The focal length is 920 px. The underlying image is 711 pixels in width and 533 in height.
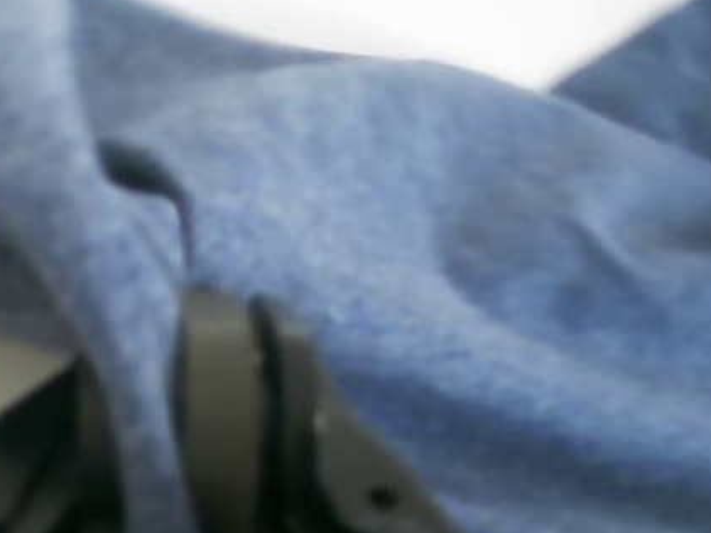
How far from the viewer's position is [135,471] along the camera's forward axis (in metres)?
0.088

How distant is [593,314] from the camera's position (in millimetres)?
192

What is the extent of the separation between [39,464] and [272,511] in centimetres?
2.5

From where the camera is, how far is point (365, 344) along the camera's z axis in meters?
0.166

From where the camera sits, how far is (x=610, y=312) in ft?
0.633

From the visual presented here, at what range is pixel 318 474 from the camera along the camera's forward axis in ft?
0.289

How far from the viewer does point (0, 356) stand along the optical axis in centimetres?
18.0

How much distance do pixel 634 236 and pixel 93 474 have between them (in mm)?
142

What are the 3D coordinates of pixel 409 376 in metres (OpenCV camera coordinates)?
(0.009, 0.020, 0.169)

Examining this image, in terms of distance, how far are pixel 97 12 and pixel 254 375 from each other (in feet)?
0.420

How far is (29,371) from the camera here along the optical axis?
0.182 metres

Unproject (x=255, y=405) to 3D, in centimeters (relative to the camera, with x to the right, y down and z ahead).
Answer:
(-1.1, 1.5, 9.7)

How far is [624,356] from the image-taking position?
19.3 centimetres

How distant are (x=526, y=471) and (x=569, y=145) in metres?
0.068

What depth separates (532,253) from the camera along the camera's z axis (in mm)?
191

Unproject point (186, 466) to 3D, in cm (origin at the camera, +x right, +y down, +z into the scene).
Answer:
(-1.7, 2.1, 9.2)
